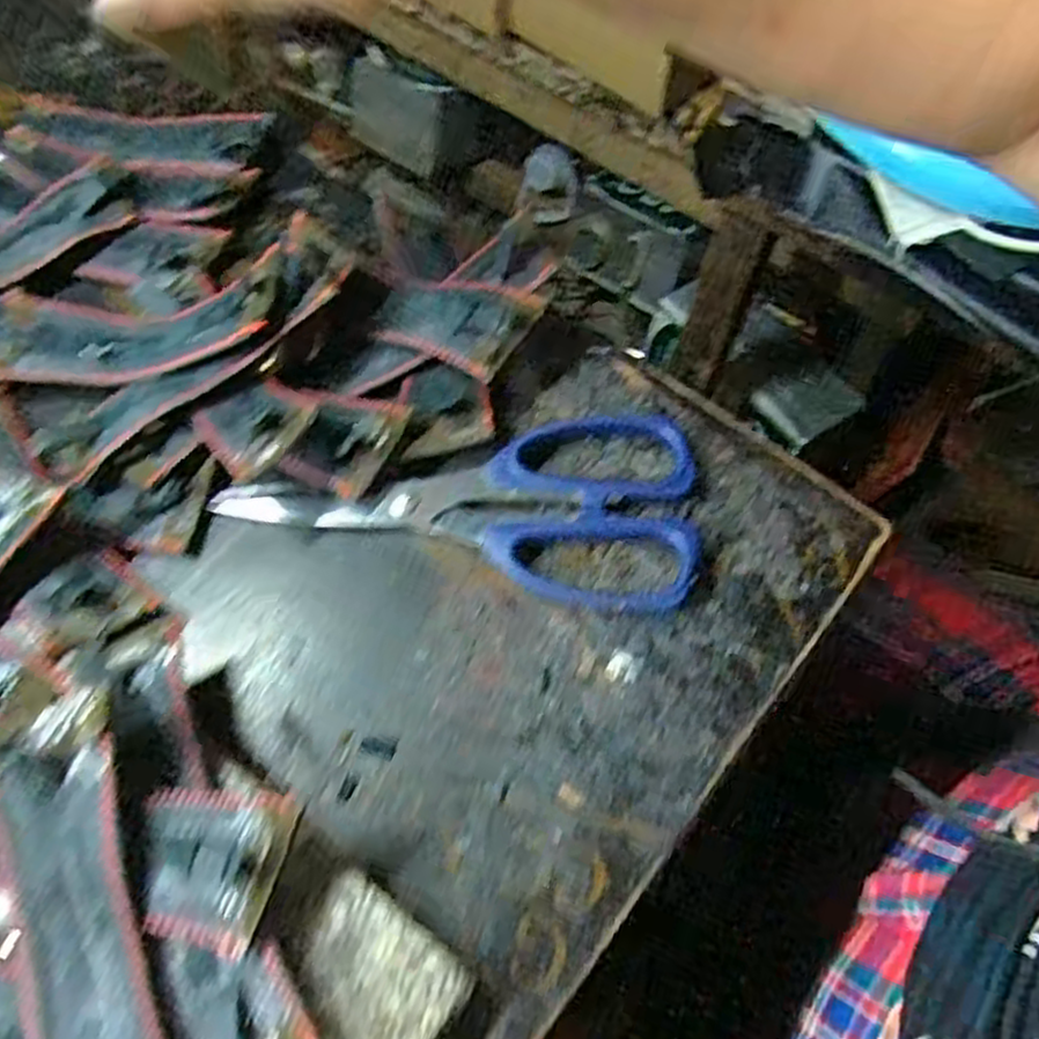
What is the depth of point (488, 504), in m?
0.319
